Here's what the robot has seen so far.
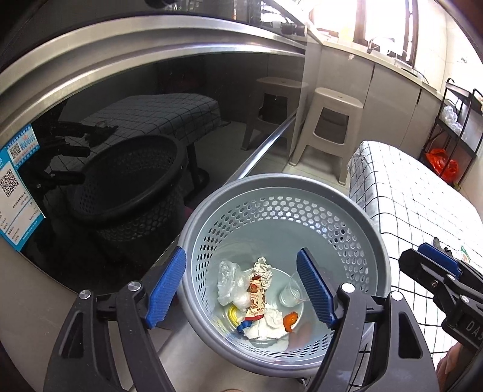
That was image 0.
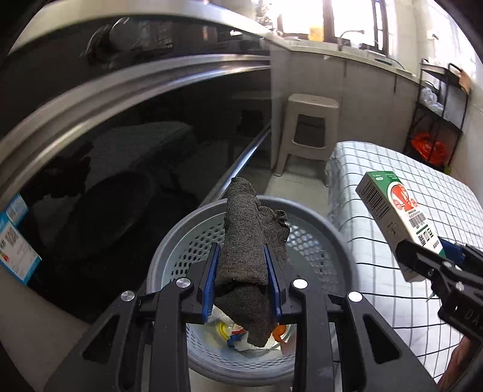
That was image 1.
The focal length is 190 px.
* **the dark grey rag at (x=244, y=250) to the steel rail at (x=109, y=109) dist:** 0.20 m
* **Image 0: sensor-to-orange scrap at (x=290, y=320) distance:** 0.33 m
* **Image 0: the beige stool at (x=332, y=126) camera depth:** 0.82 m
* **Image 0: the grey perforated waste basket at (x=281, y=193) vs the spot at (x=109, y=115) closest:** The grey perforated waste basket at (x=281, y=193)
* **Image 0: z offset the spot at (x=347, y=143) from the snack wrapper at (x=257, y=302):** 0.50 m
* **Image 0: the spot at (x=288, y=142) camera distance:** 0.78 m
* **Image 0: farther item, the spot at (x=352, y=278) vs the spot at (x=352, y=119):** The spot at (x=352, y=119)
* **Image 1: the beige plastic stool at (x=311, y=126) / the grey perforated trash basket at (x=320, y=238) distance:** 0.78 m
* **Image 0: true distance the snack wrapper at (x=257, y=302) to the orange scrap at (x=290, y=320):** 0.09 m
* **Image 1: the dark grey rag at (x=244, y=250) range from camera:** 0.10 m
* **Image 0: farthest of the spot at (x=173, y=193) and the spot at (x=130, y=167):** The spot at (x=130, y=167)
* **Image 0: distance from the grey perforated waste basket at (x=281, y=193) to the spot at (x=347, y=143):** 0.79 m
